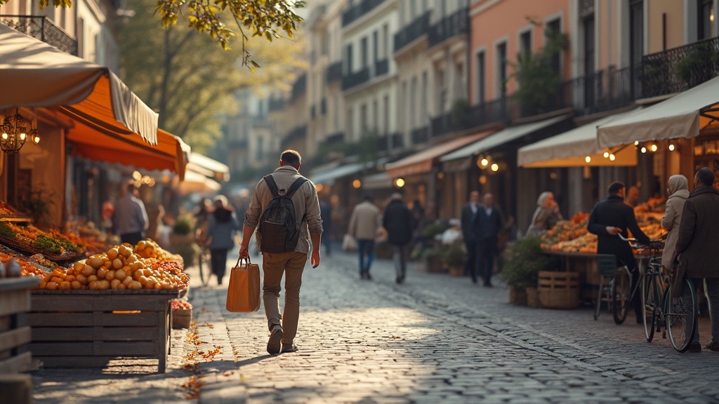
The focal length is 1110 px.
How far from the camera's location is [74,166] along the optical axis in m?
25.7

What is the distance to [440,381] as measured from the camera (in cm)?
868

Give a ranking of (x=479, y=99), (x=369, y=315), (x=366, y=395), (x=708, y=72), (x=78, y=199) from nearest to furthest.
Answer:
(x=366, y=395)
(x=369, y=315)
(x=708, y=72)
(x=78, y=199)
(x=479, y=99)

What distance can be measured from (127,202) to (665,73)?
33.1ft

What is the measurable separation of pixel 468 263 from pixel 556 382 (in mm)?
13861

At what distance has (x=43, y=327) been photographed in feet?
30.4

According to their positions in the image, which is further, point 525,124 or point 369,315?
point 525,124

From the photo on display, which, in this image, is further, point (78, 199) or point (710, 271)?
point (78, 199)

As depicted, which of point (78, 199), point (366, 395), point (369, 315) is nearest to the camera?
point (366, 395)

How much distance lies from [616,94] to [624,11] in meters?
1.80

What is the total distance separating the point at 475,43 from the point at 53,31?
17.4 meters

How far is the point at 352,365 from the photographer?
31.6ft

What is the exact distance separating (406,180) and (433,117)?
383 cm

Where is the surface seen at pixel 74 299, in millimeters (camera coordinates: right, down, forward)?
(-2388, 814, 9305)

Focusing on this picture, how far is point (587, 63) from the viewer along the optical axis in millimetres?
25812

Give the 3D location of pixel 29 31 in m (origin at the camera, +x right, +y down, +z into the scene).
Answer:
(-5.25, -2.71, 17.69)

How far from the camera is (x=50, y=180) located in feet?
57.1

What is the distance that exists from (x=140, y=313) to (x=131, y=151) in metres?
11.0

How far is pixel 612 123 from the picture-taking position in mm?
14711

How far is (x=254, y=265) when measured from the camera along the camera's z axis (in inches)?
412

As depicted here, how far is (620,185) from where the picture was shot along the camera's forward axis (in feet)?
47.6

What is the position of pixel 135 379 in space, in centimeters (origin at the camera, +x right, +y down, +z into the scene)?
(-178, 140, 880)

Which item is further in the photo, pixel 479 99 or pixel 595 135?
pixel 479 99
